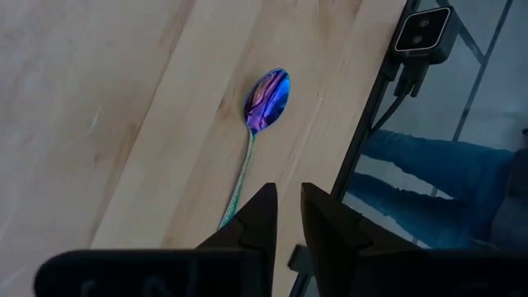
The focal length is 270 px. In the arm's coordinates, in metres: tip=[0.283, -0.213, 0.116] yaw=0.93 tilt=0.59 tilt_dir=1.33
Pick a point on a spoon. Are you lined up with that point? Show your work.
Spoon: pixel (266, 98)
Going straight down, the gripper lands at: (199, 158)
Offset right in the image ≈ 0.048 m
Offset up in the image ≈ 0.047 m
Image right, in the arm's axes = (cos(yaw), sin(yaw)) = (cos(0.93), sin(0.93)) = (0.598, 0.802)
Image up, in the arm's axes = (-sin(yaw), cos(yaw)) = (-0.802, 0.598)
Move = offset right × image right + offset up × image up = 0.048 × (0.598, 0.802) + 0.047 × (-0.802, 0.598) = (-0.009, 0.067) m
Target = tip + move = (0.283, -0.213) + (-0.009, 0.067) = (0.274, -0.146) m
Length of the move = √((-0.009)² + 0.067²) = 0.068 m
Lined up (within 0.02 m)? 0.068 ≥ 0.02, so no
